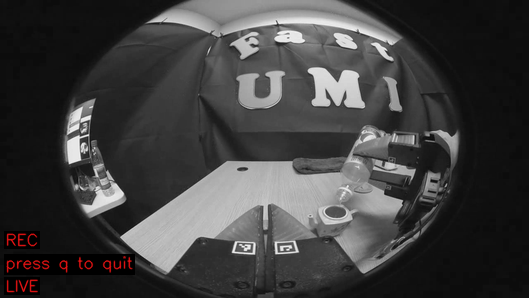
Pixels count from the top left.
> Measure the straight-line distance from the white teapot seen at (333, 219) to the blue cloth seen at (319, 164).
roughly 44.1 centimetres
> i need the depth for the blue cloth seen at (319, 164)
roughly 58.2 centimetres
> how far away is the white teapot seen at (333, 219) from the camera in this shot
roughly 16.9 centimetres
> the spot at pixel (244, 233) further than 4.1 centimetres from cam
yes
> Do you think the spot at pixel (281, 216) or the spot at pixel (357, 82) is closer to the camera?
the spot at pixel (281, 216)
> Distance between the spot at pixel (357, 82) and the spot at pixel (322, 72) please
roughly 24.4 centimetres
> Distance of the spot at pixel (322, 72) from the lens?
roughly 61.9 centimetres
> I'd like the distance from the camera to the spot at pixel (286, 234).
roughly 8.6 centimetres
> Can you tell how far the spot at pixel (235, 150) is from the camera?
roughly 83.0 centimetres
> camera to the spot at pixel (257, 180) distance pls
roughly 50.8 centimetres
